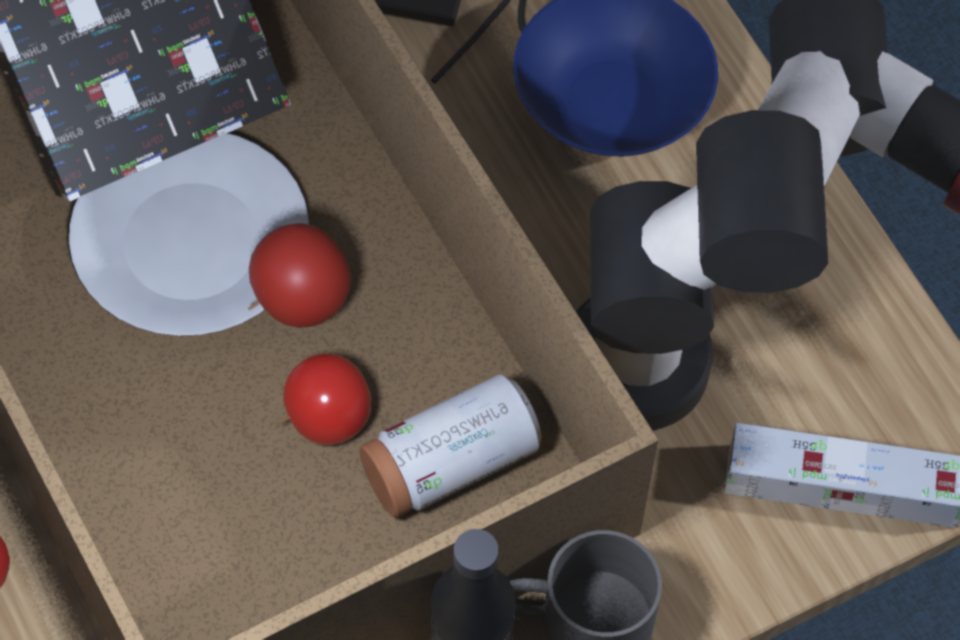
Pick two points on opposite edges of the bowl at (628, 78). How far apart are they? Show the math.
Real size ≈ 17.0 cm
Edges: (514, 78), (717, 78)
Size in the image = 717 − 514 = 203 px
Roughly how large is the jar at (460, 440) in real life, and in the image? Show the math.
Real size ≈ 13.7 cm
Edges: (371, 484), (531, 406)
Size in the image = √((531 − 371)² + (484 − 406)²) = 178 px
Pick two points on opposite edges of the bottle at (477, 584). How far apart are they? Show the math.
Real size ≈ 5.3 cm
Edges: (435, 584), (511, 584)
Size in the image = 511 − 435 = 76 px
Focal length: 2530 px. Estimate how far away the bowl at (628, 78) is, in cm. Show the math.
Distance from the camera = focal length × real size / size in the image = 2530 × 17.0 / 203 = 211.9 cm
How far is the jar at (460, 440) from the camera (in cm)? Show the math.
Distance from the camera = focal length × real size / size in the image = 2530 × 13.7 / 178 = 194.7 cm
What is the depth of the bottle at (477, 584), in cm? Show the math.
Distance from the camera = focal length × real size / size in the image = 2530 × 5.3 / 76 = 176.4 cm
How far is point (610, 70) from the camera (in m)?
2.164
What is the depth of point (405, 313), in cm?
204.9
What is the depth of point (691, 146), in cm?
213.4
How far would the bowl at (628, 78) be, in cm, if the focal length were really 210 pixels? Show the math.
Distance from the camera = focal length × real size / size in the image = 210 × 17.0 / 203 = 17.6 cm
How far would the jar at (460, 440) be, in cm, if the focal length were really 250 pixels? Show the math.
Distance from the camera = focal length × real size / size in the image = 250 × 13.7 / 178 = 19.2 cm
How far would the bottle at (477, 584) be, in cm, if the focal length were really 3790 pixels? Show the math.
Distance from the camera = focal length × real size / size in the image = 3790 × 5.3 / 76 = 264.3 cm
